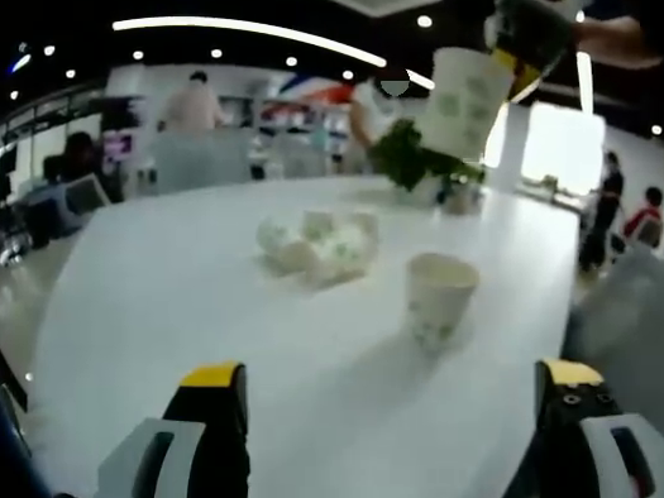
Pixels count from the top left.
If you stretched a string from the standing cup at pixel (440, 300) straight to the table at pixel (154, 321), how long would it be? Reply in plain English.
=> From the standing cup at pixel (440, 300) to the table at pixel (154, 321) it is 322 mm.
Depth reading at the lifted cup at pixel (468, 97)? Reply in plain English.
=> The lifted cup at pixel (468, 97) lies at roughly 149 mm from the camera.
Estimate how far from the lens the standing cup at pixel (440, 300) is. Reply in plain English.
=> In camera coordinates, the standing cup at pixel (440, 300) has a depth of 217 mm.
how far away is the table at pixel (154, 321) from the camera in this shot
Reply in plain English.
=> The estimated depth of the table at pixel (154, 321) from the camera is 270 mm.
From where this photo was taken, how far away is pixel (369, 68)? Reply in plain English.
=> Seen from the camera, pixel (369, 68) lies at a depth of 5039 mm.
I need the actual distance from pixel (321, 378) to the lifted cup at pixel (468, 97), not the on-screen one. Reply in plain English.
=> The lifted cup at pixel (468, 97) lies at a distance from pixel (321, 378) of about 257 mm.
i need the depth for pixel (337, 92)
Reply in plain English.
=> Relative to the camera, pixel (337, 92) sits at a depth of 5102 mm.
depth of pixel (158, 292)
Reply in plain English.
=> Pixel (158, 292) is at a depth of 327 mm.
